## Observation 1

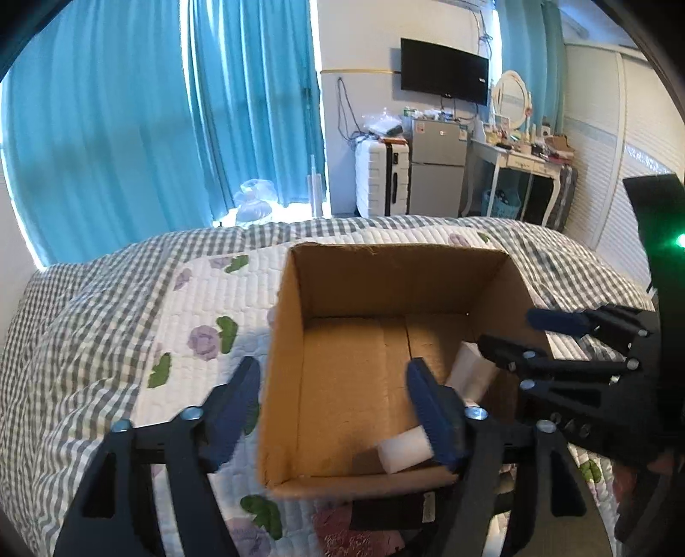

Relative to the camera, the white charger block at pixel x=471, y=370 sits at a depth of 177 mm.
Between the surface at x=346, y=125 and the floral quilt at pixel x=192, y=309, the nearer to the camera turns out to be the floral quilt at pixel x=192, y=309.
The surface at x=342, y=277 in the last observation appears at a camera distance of 244 mm.
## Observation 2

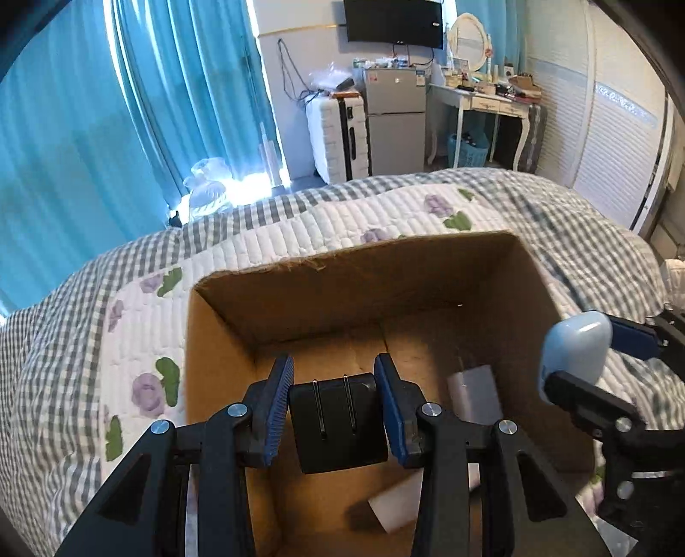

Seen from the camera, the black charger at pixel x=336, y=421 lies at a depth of 91 mm.
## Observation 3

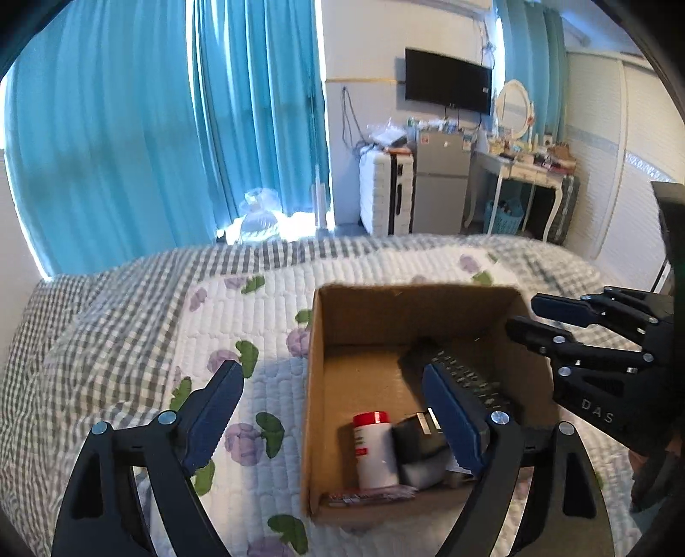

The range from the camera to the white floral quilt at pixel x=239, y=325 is 323 mm.
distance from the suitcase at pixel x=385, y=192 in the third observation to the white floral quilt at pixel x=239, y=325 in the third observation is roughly 1445 mm
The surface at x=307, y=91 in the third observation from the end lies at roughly 1496 mm from the camera.
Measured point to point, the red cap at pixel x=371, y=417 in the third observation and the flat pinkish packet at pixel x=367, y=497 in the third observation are 80 mm apart.
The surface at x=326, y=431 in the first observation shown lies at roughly 224 mm from the camera.
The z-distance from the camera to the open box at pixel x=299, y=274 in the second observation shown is 147 mm.
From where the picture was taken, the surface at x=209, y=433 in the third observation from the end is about 66 mm away.
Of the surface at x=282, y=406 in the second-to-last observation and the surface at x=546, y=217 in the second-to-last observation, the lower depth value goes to the surface at x=282, y=406 in the second-to-last observation.
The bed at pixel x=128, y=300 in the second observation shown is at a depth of 254 mm.
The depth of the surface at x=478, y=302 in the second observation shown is 211 mm.
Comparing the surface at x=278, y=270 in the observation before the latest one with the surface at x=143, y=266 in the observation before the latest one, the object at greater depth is the surface at x=143, y=266 in the observation before the latest one.
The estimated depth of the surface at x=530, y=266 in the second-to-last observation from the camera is 142 mm.
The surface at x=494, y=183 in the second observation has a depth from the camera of 338 mm.
